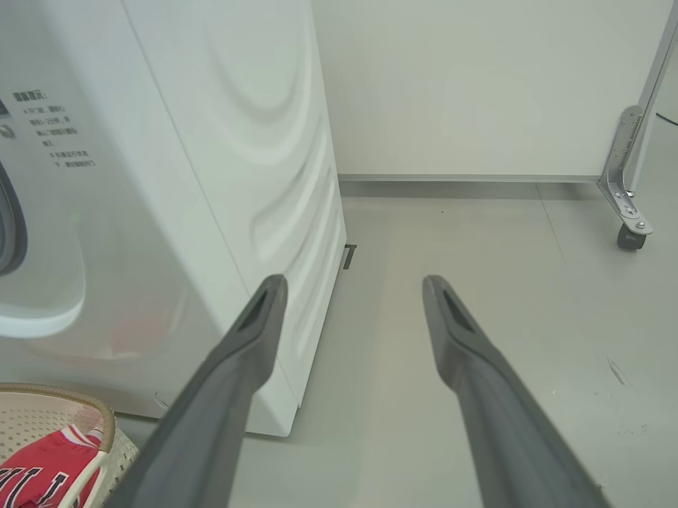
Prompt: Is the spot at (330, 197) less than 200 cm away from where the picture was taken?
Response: yes

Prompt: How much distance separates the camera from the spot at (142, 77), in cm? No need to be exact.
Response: 22 cm

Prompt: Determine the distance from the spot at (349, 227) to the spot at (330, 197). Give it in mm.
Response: 226 mm

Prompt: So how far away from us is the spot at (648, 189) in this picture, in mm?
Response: 889 mm

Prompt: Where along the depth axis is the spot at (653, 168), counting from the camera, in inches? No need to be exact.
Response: 38 in

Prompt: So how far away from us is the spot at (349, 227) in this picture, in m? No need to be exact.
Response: 0.90 m

